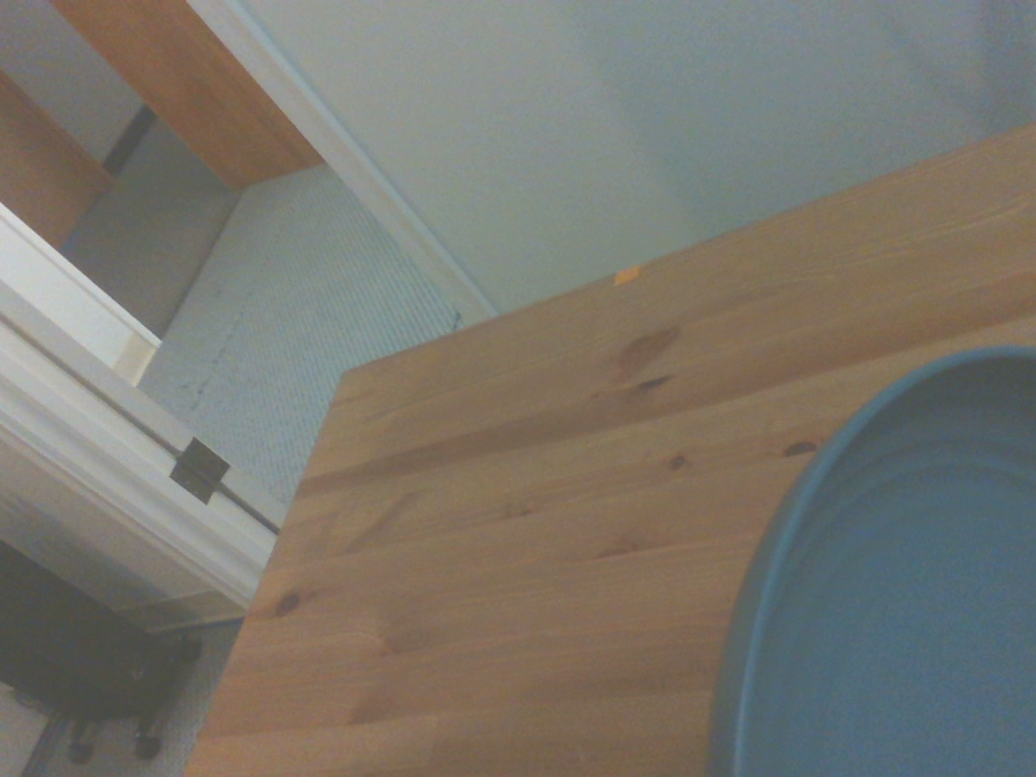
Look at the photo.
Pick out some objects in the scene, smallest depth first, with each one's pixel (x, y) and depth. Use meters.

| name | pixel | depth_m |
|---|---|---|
| black wheeled suitcase | [60, 648] | 1.762 |
| wooden door | [162, 49] | 3.638 |
| wooden door | [47, 178] | 4.852 |

